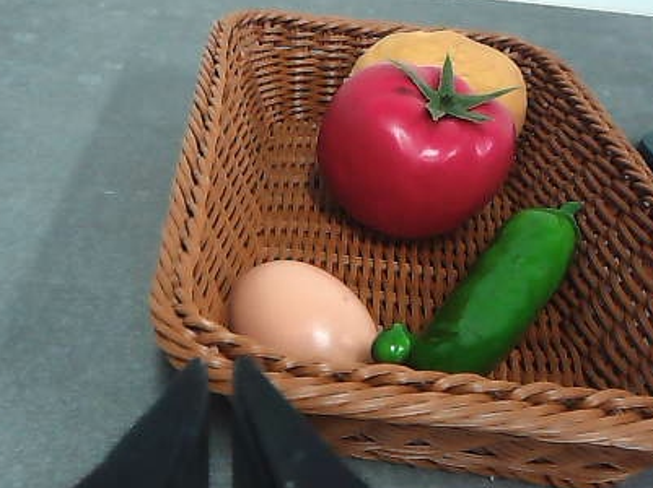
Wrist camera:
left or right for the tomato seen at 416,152 right
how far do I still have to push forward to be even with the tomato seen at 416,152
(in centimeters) 18.4
